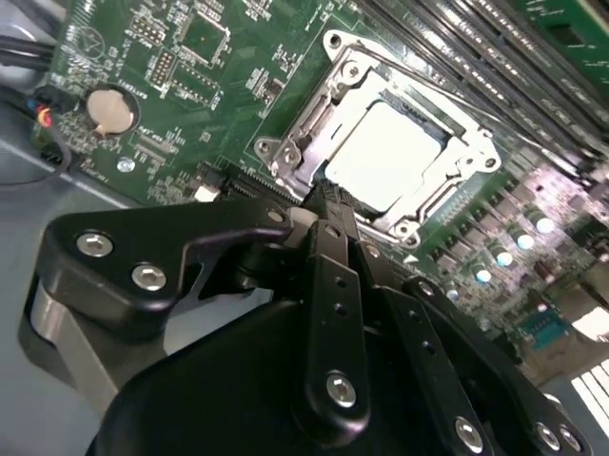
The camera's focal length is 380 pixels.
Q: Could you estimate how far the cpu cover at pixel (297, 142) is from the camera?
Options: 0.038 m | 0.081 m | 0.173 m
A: 0.173 m
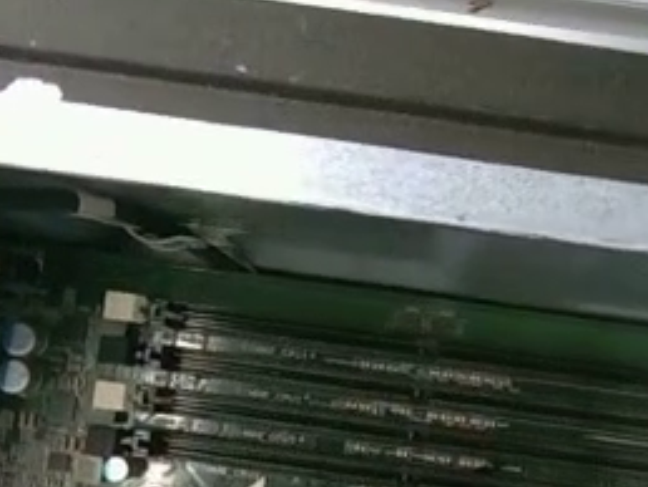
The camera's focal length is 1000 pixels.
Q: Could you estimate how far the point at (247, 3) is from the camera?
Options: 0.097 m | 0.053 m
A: 0.097 m
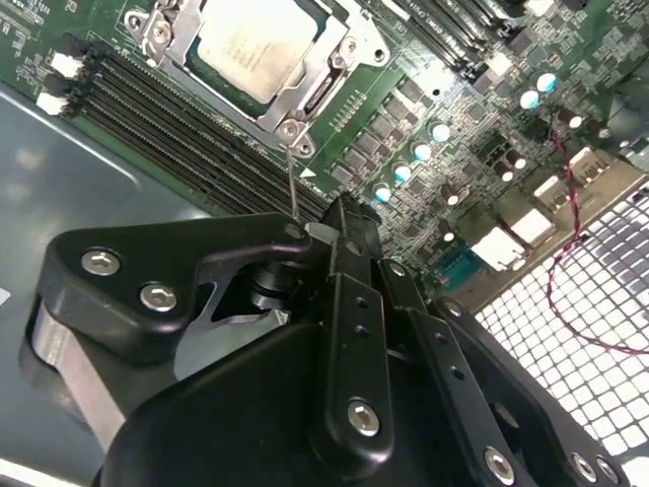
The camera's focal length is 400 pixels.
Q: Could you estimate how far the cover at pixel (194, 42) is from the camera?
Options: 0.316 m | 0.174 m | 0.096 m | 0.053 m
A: 0.174 m
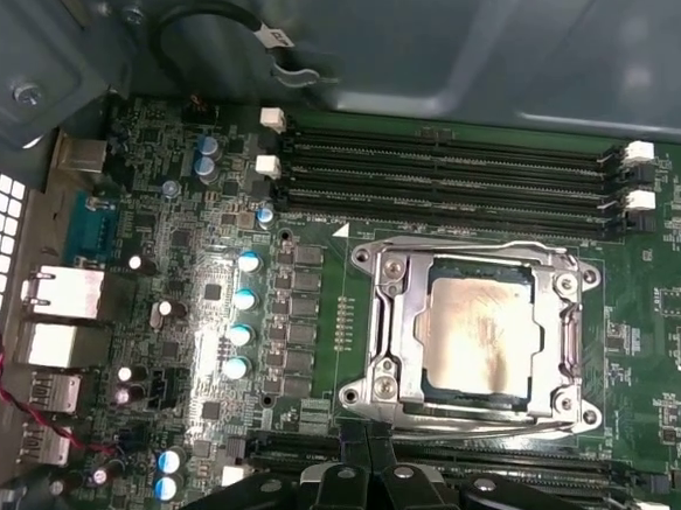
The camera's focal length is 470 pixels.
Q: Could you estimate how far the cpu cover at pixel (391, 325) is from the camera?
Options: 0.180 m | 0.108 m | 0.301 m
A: 0.180 m
